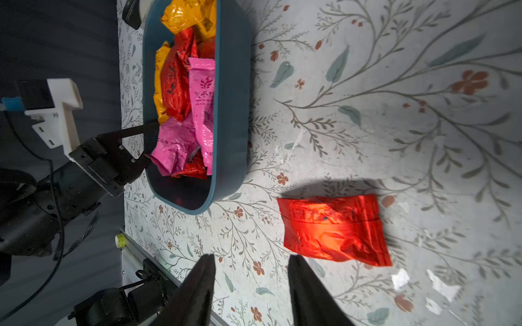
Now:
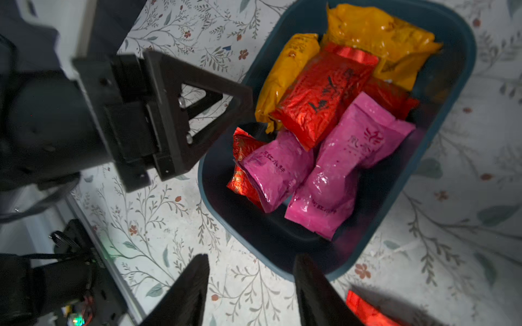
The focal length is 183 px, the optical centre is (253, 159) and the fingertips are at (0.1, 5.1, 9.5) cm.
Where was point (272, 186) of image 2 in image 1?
[165, 157]
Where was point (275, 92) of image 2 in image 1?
[158, 99]
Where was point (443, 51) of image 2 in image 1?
out of view
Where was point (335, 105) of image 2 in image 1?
[178, 80]
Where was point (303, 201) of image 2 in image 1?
[206, 156]
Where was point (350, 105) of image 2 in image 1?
[189, 72]
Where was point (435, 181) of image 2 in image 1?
[292, 77]
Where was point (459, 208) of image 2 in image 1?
[314, 83]
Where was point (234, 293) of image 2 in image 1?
[227, 249]
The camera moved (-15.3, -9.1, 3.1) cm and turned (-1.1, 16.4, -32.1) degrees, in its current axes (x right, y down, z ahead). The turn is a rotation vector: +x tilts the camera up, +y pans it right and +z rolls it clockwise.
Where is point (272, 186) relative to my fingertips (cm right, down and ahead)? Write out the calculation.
Same point in image 1: (165, 157)
Lens distortion: small
Without the rotation = (165, 157) rotated by (1.1, -16.4, 32.1) degrees = (111, 81)
Shift in x = 111 - 272 = -161 px
Pixels from centre = 111 - 253 = -142 px
Depth = (focal length * move right - pixels from centre * move ahead) / shift = (183 * (-15.3) - (-142) * 3.1) / (-161) = (-2799.9 - (-440.2)) / (-161) = -2359.7 / (-161) = 14.7 cm
Right of the camera: about 1.5 cm
Down from the camera: about 2.0 cm
Offset = (right, down, depth) - fingertips = (1.5, 2.0, 14.7) - (0.1, 5.1, 9.5) = (1.4, -3.1, 5.2) cm
If I closed now, would that point be between the fingertips? no
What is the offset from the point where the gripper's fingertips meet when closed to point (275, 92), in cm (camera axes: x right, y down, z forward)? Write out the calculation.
Same point in image 1: (158, 99)
Lens distortion: small
Without the rotation = (158, 99) rotated by (1.1, -16.4, 32.1) degrees = (142, 18)
Shift in x = 142 - 275 = -133 px
Pixels from centre = 142 - 253 = -111 px
Depth = (focal length * move right - pixels from centre * move ahead) / shift = (183 * (-15.3) - (-111) * 3.1) / (-133) = (-2799.9 - (-344.1)) / (-133) = -2455.8 / (-133) = 18.5 cm
Right of the camera: about 2.2 cm
Down from the camera: about -6.3 cm
Offset = (right, down, depth) - fingertips = (2.2, -6.3, 18.5) - (0.1, 5.1, 9.5) = (2.1, -11.4, 9.0) cm
If I closed now, would that point be between the fingertips? no
